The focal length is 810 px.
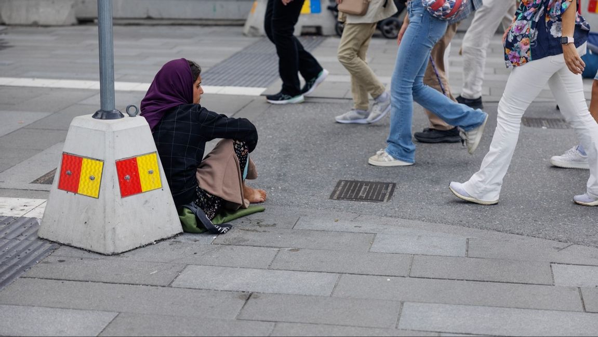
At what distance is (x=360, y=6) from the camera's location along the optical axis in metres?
6.40

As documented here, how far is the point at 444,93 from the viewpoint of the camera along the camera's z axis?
629 cm

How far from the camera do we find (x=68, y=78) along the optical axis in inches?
348

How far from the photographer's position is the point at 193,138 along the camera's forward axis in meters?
4.40

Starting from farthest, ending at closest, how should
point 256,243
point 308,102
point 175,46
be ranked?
point 175,46
point 308,102
point 256,243

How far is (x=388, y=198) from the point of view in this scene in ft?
16.6

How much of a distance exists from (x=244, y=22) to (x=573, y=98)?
902 centimetres

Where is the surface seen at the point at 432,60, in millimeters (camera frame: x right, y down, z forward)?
(1019, -826, 6211)

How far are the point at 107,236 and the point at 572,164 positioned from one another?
330 centimetres

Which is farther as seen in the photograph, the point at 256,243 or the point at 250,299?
the point at 256,243

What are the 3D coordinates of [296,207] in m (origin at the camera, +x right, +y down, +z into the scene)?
(-0.02, 0.23, 4.92)

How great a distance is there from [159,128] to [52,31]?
899 cm

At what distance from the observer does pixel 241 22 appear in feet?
43.2

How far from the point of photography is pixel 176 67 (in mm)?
4355

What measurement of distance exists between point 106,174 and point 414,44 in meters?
2.40

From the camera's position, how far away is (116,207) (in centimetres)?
405

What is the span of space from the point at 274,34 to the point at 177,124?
128 inches

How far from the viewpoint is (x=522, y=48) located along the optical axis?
4508mm

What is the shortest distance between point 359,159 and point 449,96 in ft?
3.28

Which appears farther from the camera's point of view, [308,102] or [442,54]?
[308,102]

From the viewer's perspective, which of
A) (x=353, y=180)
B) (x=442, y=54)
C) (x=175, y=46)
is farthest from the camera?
(x=175, y=46)

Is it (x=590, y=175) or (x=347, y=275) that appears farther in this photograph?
(x=590, y=175)

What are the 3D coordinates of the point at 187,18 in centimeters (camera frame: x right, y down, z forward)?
(-182, -244, 1326)
